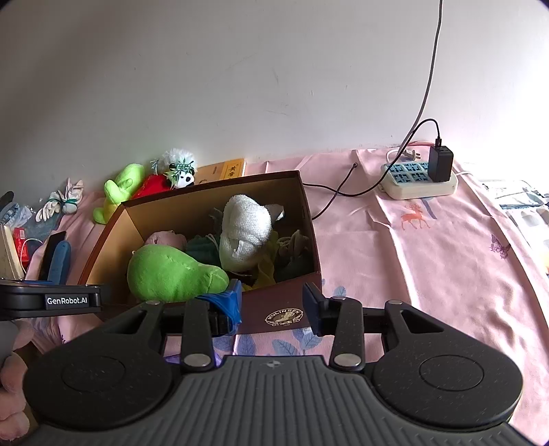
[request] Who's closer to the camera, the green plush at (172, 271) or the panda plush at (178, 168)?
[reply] Of the green plush at (172, 271) and the panda plush at (178, 168), nearest the camera position is the green plush.
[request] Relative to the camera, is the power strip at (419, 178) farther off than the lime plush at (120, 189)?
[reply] no
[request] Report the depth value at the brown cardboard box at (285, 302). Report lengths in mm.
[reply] Seen from the camera, the brown cardboard box at (285, 302) lies at a depth of 253 millimetres.
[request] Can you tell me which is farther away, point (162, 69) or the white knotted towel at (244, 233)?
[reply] Of point (162, 69) and the white knotted towel at (244, 233), the more remote from the camera is point (162, 69).
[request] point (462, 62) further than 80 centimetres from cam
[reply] no
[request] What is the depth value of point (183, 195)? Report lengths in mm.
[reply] Along the camera's viewing axis, point (183, 195) is 404 millimetres out.
